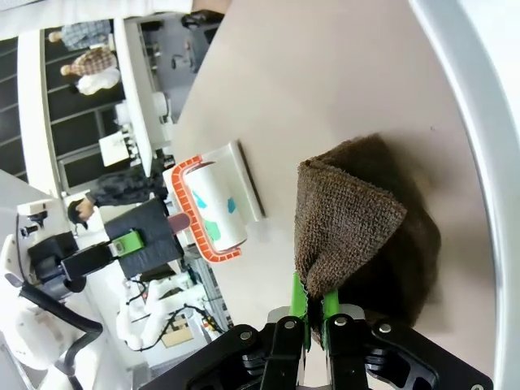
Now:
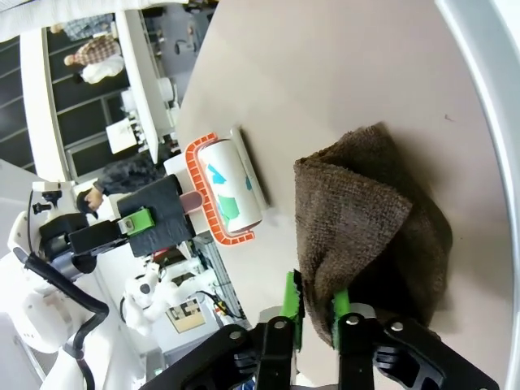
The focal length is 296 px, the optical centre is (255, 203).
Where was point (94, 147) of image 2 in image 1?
[87, 159]
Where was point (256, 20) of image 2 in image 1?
[260, 38]
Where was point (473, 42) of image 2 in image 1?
[461, 61]
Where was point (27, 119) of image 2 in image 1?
[21, 127]
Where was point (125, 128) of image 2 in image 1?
[118, 141]
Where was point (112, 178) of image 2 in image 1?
[105, 191]
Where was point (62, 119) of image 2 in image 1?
[55, 129]
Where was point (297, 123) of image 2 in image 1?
[296, 137]
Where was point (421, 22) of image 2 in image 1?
[415, 43]
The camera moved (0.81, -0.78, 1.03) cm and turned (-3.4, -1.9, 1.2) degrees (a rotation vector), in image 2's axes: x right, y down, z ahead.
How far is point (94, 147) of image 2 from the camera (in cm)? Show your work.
Same point in image 1: (87, 159)
Lens distortion: too large to triangulate
Depth ≈ 536.6 cm
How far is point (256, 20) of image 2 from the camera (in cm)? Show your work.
Same point in image 1: (260, 38)
Lens distortion: too large to triangulate
Depth ≈ 22.7 cm
